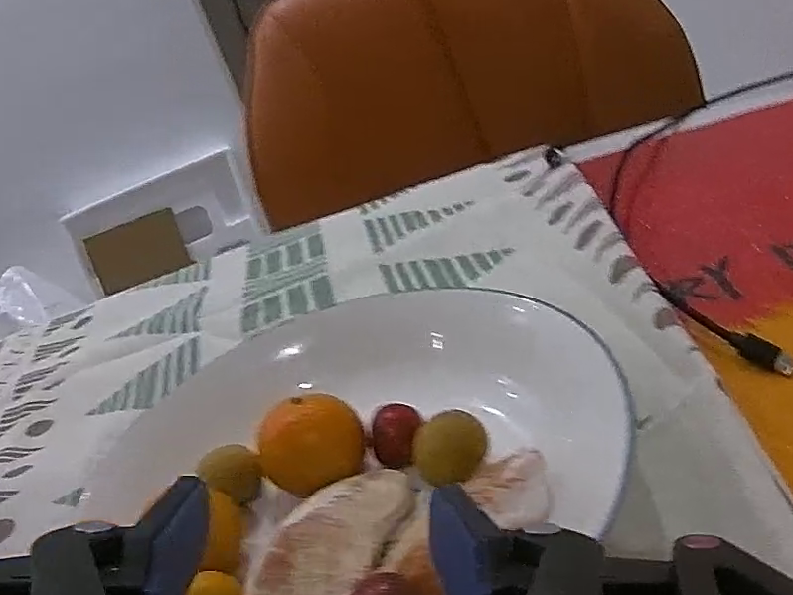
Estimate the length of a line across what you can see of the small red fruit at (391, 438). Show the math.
Actual size ≈ 2.4 cm
Edge pixels: (385, 465), (401, 403)
Size in pixels = √((401 - 385)² + (465 - 403)²) = 64 px
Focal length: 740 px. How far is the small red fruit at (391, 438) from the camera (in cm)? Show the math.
Depth = focal length × actual size / size in pixels = 740 × 2.4 / 64 = 27.8 cm
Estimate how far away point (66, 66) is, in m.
1.62
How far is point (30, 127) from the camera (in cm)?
168.8
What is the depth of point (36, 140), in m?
1.70
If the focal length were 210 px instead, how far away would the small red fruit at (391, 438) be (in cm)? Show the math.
Depth = focal length × actual size / size in pixels = 210 × 2.4 / 64 = 7.9 cm
